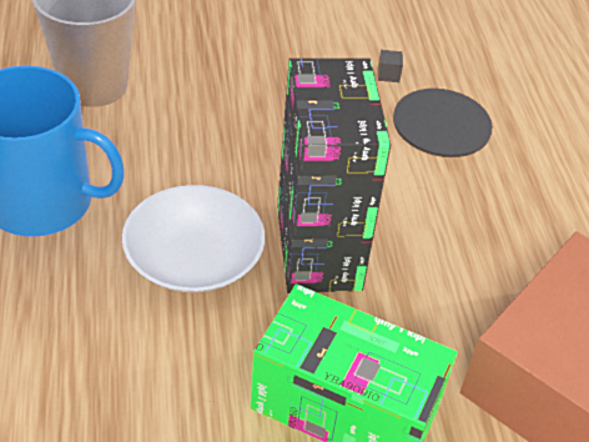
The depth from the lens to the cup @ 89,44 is eight hundred fifty-four millimetres.
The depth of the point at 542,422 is six hundred seventy-seven millimetres.
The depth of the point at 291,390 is six hundred sixty-two millimetres.
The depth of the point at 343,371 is six hundred forty-three millimetres.
